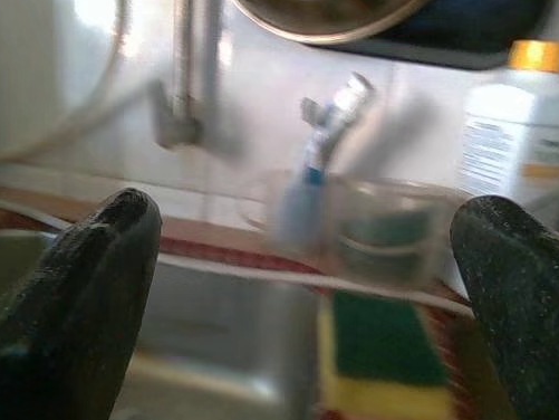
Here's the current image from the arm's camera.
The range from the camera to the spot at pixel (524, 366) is 7.7 cm.
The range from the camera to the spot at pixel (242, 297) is 44.6 cm.
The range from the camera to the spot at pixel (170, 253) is 45.2 cm.
